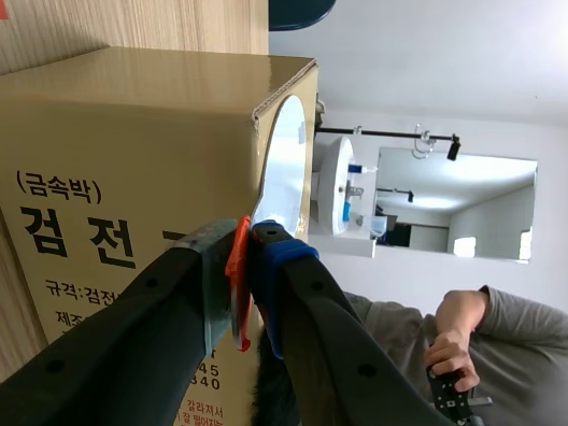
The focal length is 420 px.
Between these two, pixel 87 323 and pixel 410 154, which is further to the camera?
pixel 410 154

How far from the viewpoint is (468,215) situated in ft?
8.18

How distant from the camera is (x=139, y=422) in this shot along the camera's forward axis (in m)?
0.07

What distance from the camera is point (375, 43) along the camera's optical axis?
171.7 cm

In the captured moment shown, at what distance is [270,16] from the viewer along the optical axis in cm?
51.0

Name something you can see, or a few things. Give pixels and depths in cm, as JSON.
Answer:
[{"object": "red handle", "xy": [240, 280], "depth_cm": 9.0}, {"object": "box", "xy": [107, 183], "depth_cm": 13.6}, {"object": "disc", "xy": [286, 171], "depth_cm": 15.1}]

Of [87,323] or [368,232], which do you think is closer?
[87,323]

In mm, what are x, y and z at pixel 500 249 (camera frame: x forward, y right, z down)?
(2372, 1235, 206)

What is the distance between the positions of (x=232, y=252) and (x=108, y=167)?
0.07m

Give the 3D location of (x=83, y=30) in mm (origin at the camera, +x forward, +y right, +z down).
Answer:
(193, -92, -83)

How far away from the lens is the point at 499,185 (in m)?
2.41

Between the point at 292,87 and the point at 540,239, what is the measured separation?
8.038ft

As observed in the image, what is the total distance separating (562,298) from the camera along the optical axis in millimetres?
2135

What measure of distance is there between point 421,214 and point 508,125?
681 mm

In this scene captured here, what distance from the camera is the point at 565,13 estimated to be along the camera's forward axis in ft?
4.51

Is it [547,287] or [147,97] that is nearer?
[147,97]

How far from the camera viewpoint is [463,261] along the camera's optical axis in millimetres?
2278

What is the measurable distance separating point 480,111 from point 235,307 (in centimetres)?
240.9
